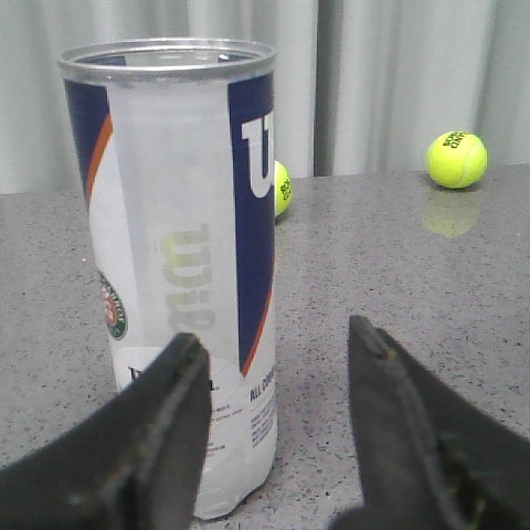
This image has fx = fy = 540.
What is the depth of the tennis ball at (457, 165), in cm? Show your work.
True span ≈ 6.3 cm
Edges: (457, 131), (457, 188)
Apparent span = 188 − 131 = 57 px
Distance from the camera = focal length × true span ÷ apparent span = 540 × 6.3 ÷ 57 = 59.7 cm
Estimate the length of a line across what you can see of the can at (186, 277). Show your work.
True span ≈ 6.7 cm
Edges: (100, 279), (271, 277)
Apparent span = √((271 − 100)² + (279 − 277)²) = 171 px
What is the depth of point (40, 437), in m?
0.305
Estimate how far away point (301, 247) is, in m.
0.511
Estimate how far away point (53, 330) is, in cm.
39.6
